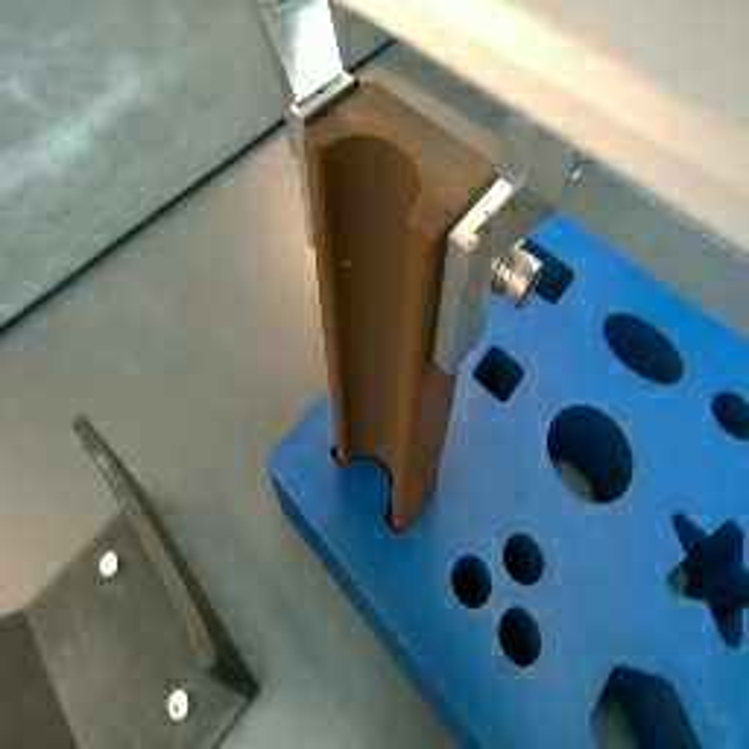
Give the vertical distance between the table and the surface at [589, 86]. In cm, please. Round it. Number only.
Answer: 22
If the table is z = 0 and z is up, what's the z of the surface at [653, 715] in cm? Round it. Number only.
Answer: 3
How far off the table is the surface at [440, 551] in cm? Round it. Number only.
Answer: 5
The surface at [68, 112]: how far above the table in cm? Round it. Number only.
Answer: 6
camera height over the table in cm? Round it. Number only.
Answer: 26
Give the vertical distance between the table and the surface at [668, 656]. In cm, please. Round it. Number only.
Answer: 5
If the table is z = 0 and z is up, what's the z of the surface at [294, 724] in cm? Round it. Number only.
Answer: 0
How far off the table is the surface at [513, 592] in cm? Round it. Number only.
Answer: 5
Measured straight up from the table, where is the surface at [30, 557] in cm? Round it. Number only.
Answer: 0
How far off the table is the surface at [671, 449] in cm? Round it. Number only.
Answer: 5
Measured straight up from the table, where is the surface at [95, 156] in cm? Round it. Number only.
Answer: 4
